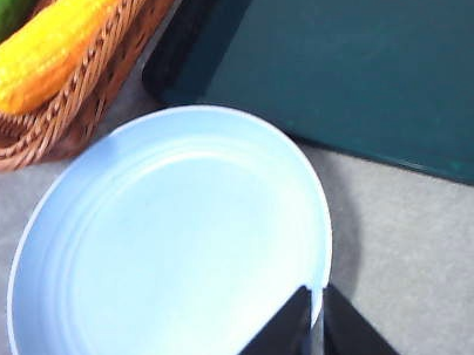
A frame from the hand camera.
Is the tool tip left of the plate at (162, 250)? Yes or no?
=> No.
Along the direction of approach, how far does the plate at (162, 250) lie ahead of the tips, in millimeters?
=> 192 millimeters.
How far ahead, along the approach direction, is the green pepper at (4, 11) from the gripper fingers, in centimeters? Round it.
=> 33 centimeters.
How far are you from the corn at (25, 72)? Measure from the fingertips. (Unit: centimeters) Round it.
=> 31 centimeters.
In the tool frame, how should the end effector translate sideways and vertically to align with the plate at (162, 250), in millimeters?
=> 97 millimeters left and 96 millimeters down.
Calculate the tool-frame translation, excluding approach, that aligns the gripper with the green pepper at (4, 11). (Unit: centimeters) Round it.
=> 24 centimeters left and 4 centimeters up.
